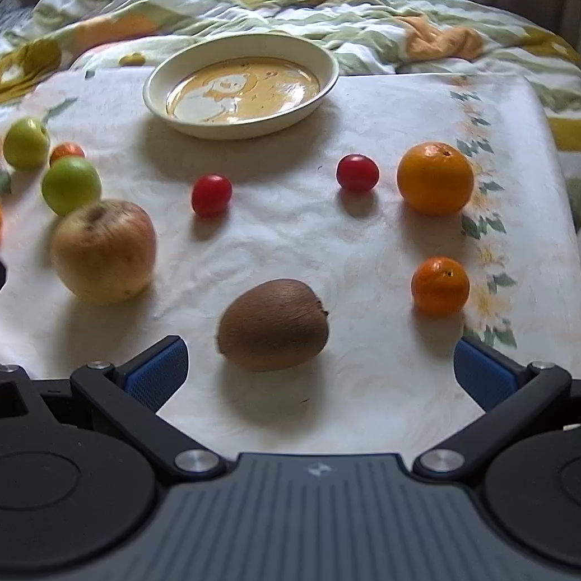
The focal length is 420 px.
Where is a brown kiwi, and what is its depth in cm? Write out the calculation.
Location: (276, 325)
Opposite edges: (219, 351), (321, 305)
Size in pixels = sqrt((321 - 219)^2 + (351 - 305)^2) = 112 px
True size ≈ 6.1 cm
Depth = focal length * true size / size in pixels = 420 * 6.1 / 112 = 22.9 cm
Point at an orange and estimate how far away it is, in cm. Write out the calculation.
Location: (435, 178)
Opposite edges: (396, 179), (473, 179)
Size in pixels = 473 - 396 = 77 px
True size ≈ 5.6 cm
Depth = focal length * true size / size in pixels = 420 * 5.6 / 77 = 30.5 cm
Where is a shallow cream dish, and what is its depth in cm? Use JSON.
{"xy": [167, 79], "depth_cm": 40.6}
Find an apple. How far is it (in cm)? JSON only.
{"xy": [105, 243], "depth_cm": 22.0}
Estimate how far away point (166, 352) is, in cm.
11.4
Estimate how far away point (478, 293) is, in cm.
26.4
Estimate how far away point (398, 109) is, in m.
0.398
